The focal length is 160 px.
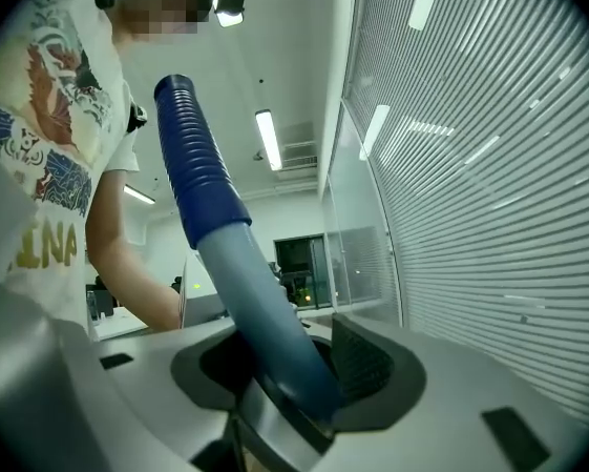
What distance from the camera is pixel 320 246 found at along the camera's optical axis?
12.849ft

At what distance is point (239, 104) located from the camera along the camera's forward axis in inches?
84.10

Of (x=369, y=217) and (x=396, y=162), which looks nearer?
(x=396, y=162)

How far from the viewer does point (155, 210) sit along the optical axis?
391.8 cm

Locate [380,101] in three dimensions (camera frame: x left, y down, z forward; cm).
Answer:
(-48.5, -76.3, 66.8)

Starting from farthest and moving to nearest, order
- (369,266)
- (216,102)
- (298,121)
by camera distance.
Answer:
1. (298,121)
2. (216,102)
3. (369,266)

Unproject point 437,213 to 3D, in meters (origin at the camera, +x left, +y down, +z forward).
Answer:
(-0.571, -0.089, 0.502)

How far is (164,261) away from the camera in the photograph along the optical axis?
12.523ft

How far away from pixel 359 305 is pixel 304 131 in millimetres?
3277

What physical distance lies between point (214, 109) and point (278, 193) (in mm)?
2330

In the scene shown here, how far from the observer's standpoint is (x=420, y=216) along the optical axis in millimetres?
608

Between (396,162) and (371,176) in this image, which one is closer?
(396,162)

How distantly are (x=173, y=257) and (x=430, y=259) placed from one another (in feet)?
16.980

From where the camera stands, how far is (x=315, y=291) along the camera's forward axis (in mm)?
3836

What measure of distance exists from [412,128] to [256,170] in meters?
3.808

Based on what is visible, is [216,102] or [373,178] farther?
[216,102]

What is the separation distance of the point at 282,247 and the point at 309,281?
1078 mm

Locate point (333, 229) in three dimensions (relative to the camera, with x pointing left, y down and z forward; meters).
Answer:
(-0.687, -0.112, 2.745)

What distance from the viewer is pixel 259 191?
12.290 ft

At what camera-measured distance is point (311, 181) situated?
11.984ft

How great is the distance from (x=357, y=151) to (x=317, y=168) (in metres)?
2.365

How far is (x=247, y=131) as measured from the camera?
8.879 feet

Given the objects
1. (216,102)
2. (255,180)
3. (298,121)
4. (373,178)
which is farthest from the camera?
(255,180)
